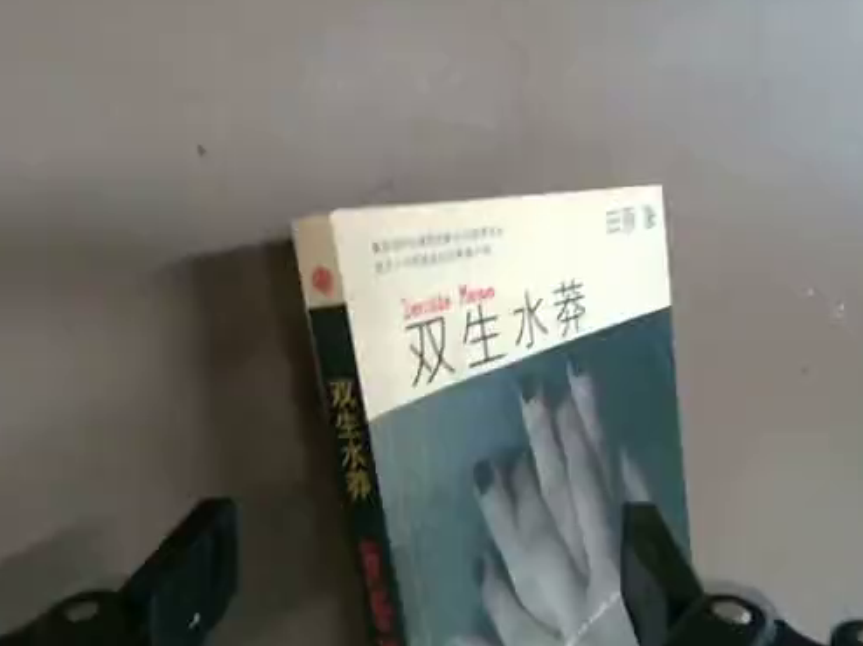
Project the fingertip-to-book vector onto the approach axis: how long is it?
=> 1.9 inches
alignment move for the book?
=> right by 0.5 inches, up by 1.3 inches
